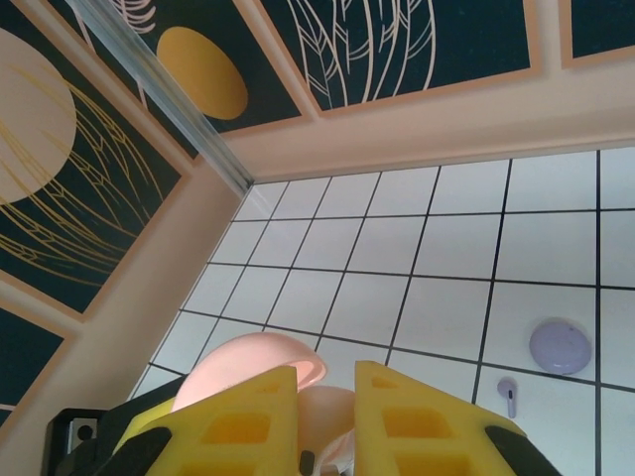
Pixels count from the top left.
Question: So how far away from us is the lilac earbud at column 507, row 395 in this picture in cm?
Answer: It's 37.0 centimeters away.

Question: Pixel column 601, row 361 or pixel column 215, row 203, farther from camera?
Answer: Pixel column 215, row 203 is further away.

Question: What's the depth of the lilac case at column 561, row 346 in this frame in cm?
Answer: I'd say 35.9 centimeters.

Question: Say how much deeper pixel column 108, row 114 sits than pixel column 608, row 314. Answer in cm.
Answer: That's about 28.5 centimeters.

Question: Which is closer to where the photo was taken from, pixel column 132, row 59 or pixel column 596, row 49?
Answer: Pixel column 596, row 49, I think.

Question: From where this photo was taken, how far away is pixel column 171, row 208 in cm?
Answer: Looks like 75.5 centimeters.

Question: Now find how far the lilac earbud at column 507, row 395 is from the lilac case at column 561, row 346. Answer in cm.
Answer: Close to 6.7 centimeters.

